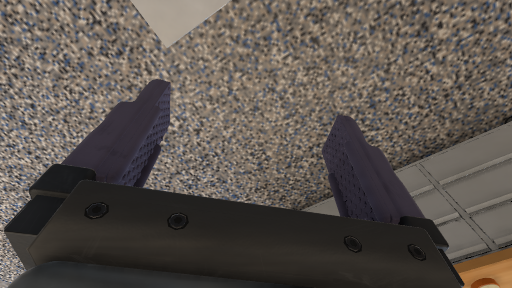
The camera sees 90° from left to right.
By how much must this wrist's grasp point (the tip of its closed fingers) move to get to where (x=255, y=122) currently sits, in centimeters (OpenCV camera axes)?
(-0.2, -14.2, 172.9)

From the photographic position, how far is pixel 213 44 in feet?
5.303

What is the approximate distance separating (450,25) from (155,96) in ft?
6.492

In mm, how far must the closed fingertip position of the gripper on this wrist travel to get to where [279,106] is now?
1690

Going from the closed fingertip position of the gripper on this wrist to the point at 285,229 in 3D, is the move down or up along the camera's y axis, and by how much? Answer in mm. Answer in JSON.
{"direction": "down", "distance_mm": 36}

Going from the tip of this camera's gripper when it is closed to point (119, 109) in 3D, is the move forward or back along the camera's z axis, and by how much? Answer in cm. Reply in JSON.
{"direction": "back", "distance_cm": 4.6}

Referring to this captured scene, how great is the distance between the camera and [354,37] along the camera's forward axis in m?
1.581

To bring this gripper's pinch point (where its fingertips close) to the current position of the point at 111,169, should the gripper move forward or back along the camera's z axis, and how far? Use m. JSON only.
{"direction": "back", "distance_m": 0.071}

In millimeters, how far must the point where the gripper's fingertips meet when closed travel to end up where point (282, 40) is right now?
1582

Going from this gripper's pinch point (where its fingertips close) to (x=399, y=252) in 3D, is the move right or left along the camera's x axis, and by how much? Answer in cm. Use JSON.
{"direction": "right", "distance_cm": 3.8}

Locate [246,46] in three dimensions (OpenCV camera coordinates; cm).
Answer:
(-5.9, -61.0, 161.9)

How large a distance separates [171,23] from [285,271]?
976 mm

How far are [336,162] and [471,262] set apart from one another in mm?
1556

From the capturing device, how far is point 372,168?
4.43 inches

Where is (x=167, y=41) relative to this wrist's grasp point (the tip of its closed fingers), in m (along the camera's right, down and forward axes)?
(-0.308, -0.345, 0.755)

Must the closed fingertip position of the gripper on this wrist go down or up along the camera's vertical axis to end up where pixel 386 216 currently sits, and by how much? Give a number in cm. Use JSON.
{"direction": "down", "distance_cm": 4.0}

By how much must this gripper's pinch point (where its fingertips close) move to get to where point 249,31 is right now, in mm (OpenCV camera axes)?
(-38, -670, 1422)

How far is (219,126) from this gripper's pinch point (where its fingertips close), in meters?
1.774

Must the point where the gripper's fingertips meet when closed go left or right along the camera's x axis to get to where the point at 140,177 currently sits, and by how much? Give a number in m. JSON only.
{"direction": "left", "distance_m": 0.047}

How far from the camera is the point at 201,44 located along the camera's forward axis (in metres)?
1.618
